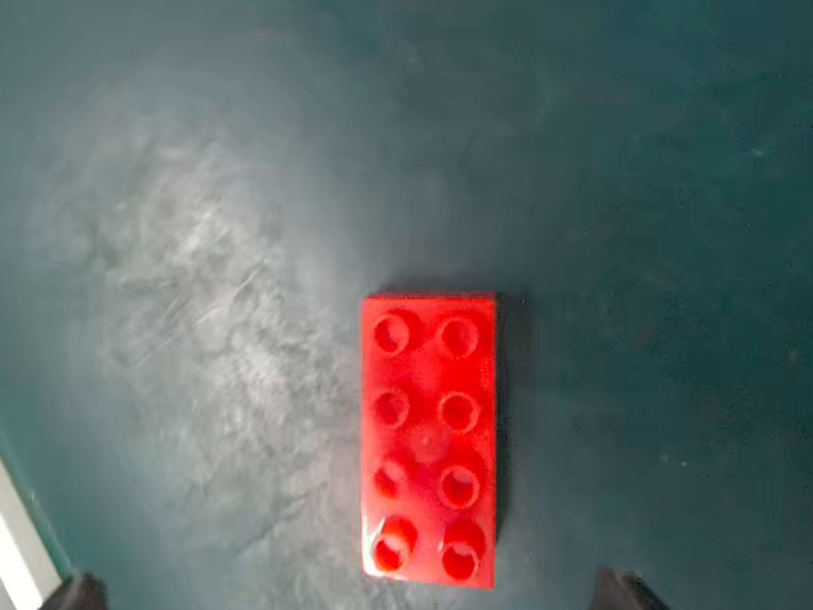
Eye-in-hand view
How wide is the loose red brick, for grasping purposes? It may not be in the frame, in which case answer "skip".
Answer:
3.4 centimeters.
